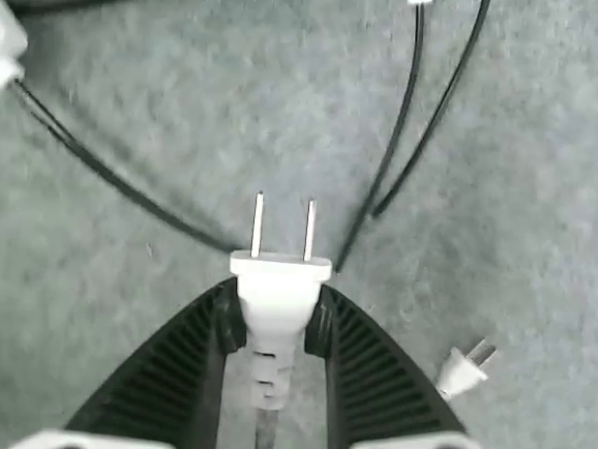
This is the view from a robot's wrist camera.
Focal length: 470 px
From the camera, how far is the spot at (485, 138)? 8.9 in from the camera.
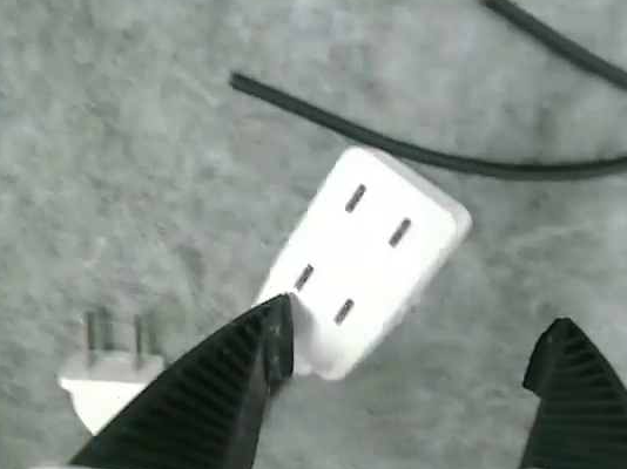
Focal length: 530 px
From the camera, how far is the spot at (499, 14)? 4.4 in from the camera.
